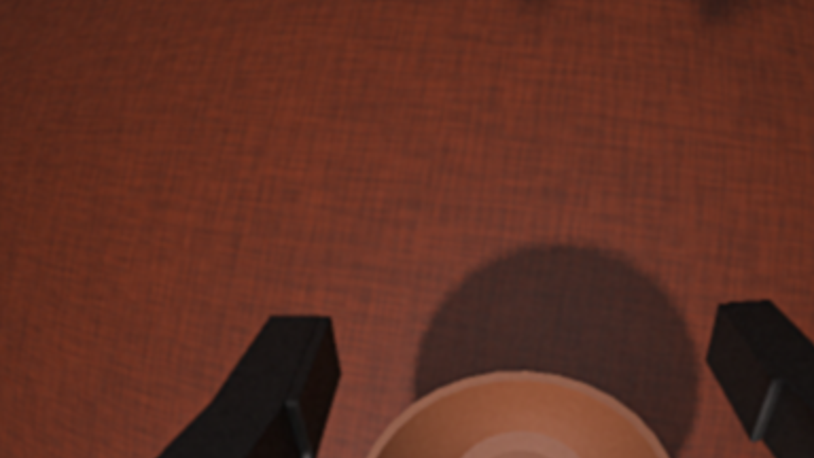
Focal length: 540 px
Input: In the image from the wrist camera, what shift lines the gripper up on the point at column 56, row 446? Report lengths in cm. Count right and up as positive.
Output: [-25.9, -15.9]
Input: To point directly at the point at column 399, row 24, which way does the arm need to shift in the wrist camera view, upward or downward?
Output: up
Input: Current distance from fingertips to the point at column 607, row 130? Report lengths in cm.
Output: 16.0
Input: left or right to line up w/ the point at column 399, row 24?
Output: left
Input: Along the line the hand is pointing, how far ahead of the fingertips does the point at column 56, row 446 lie? Report lengths in cm.
Output: 9.2
Input: Measured only along the gripper's pointing direction, how far away from the fingertips is the point at column 399, row 24? Report lengths in cm.
Output: 19.7
